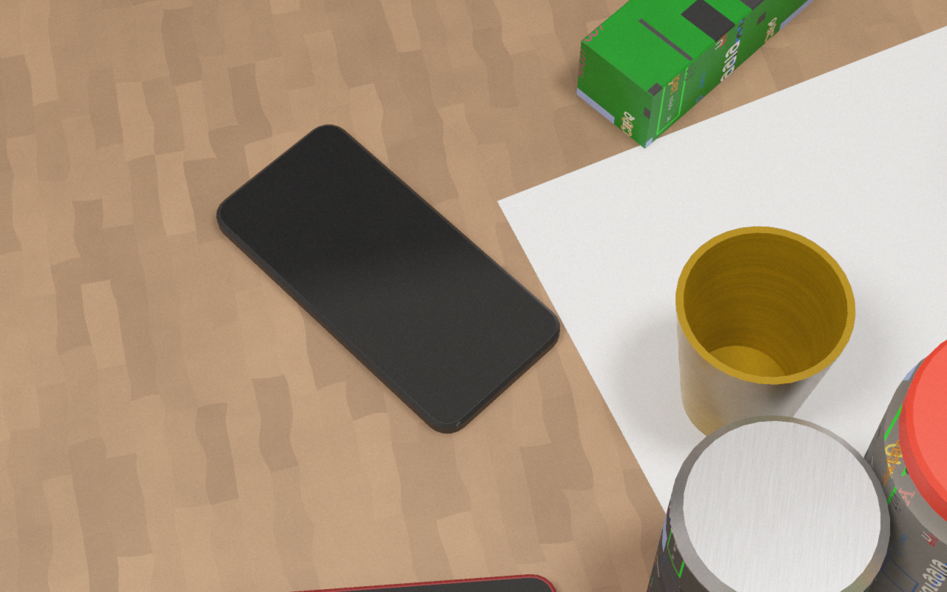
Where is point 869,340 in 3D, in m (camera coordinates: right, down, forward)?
(0.167, 0.019, 0.750)

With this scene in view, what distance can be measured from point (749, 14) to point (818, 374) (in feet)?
0.646

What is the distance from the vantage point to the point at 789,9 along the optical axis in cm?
81.6

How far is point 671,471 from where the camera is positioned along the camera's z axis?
721mm

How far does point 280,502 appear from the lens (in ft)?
2.348

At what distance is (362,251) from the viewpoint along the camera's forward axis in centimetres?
76.2

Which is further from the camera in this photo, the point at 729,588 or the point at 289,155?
the point at 289,155

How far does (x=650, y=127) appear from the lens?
2.565 ft

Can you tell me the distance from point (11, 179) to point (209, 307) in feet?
0.370

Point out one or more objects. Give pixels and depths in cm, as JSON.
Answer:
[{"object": "cup", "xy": [757, 324], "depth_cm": 73.0}]

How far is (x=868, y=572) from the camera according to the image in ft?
1.926

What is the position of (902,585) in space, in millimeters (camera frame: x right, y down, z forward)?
(153, 103, 631)

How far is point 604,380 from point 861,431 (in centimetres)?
10.7

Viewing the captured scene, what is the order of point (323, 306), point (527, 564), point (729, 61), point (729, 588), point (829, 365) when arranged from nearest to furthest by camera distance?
1. point (729, 588)
2. point (829, 365)
3. point (527, 564)
4. point (323, 306)
5. point (729, 61)

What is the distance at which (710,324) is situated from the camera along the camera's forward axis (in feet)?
2.377

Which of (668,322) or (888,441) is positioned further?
(668,322)

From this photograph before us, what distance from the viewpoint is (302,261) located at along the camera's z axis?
0.759m

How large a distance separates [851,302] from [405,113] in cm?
23.7
